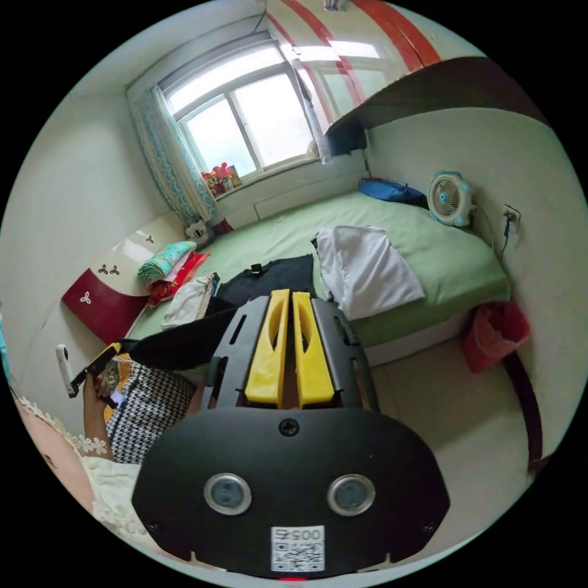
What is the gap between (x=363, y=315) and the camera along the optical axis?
1.675 ft

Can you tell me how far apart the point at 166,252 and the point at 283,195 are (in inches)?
57.81

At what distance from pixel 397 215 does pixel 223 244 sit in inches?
67.34

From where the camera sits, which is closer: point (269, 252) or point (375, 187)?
point (269, 252)

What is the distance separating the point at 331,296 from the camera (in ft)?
1.909

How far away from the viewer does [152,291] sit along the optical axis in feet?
4.116

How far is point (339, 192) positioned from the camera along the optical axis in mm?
1842

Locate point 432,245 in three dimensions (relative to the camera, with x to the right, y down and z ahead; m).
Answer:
(0.629, -0.243, 0.623)

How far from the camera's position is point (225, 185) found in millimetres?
1806

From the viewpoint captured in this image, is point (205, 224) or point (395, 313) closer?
point (395, 313)

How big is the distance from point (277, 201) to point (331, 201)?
0.695m

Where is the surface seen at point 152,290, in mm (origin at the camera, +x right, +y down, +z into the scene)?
(-1329, -74, 1256)

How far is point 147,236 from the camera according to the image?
4.512 feet

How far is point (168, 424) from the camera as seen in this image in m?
0.695

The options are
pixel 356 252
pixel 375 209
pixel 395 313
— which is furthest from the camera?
pixel 375 209

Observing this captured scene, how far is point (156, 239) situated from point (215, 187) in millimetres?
985

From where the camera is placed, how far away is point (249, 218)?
205.7 centimetres

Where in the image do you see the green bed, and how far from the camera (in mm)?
(441, 257), 554 mm
